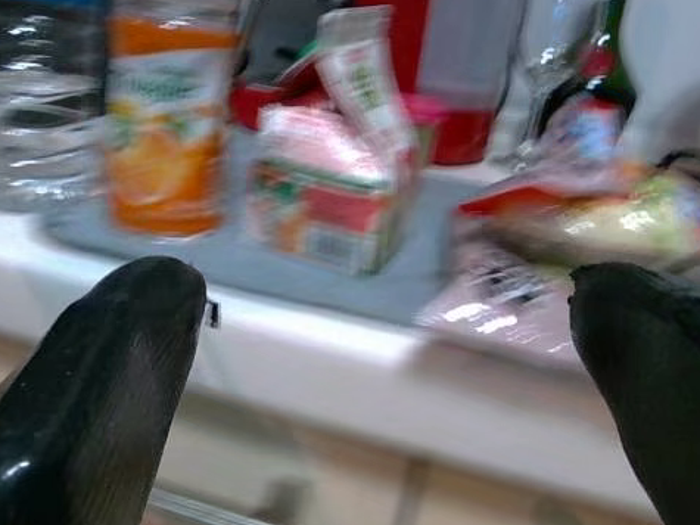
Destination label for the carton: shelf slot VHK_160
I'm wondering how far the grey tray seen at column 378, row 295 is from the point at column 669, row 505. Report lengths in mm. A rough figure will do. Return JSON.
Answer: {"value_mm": 190}
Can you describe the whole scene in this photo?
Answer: Two dark gripper fingers reach toward a white surface with a grey mat on it. A bottle with an orange label or contents, a small carton, clear plastic and shiny packaging are spread across it, with red items and glassware behind. The picture is blurred, as if the camera was moving.
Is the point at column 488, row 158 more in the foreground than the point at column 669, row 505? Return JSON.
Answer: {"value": false}
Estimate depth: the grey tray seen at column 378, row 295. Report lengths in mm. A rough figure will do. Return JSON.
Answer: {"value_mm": 269}
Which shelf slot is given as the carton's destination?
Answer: The carton should go to shelf slot VHK_160.
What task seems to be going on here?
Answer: A gripper seems to be moving toward items on a cluttered counter, perhaps to pick one up.
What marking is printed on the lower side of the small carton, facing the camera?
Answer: A barcode
